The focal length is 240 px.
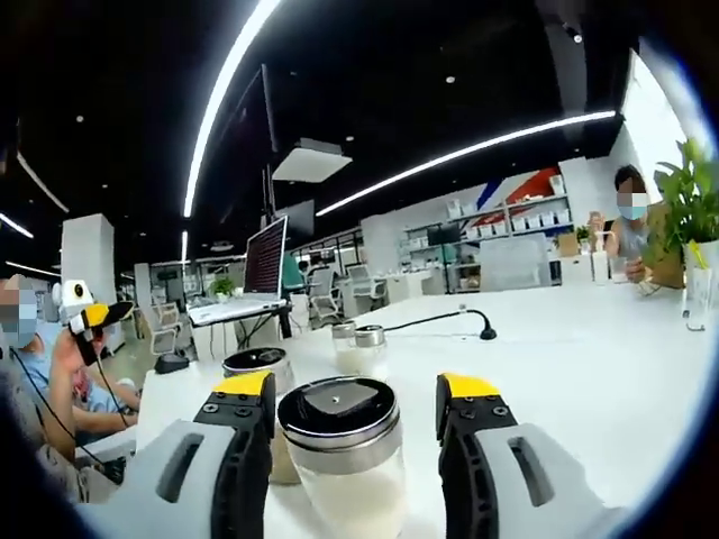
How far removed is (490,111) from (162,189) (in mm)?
5599

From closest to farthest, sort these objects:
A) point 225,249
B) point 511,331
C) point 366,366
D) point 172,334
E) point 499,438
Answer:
point 499,438, point 366,366, point 511,331, point 172,334, point 225,249

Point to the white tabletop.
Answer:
[584,371]

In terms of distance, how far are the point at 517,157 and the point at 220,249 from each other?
725.8 cm

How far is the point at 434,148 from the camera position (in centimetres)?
373.7

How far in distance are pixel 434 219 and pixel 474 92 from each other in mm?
3442

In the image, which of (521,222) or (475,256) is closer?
(521,222)

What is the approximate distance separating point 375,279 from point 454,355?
357.6 cm

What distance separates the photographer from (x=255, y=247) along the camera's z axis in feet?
2.701

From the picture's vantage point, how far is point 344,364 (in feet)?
1.312

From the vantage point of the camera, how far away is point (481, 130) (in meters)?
3.105

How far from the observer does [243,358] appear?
0.161 meters

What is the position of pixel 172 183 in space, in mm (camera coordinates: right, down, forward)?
(-3182, -1473, 2951)

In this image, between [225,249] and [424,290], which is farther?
[225,249]

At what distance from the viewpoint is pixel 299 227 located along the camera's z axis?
2005 mm

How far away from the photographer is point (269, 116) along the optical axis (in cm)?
50.2

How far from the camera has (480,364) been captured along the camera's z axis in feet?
1.075

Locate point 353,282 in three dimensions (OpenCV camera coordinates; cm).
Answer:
(-7.5, 23.3, 417.6)
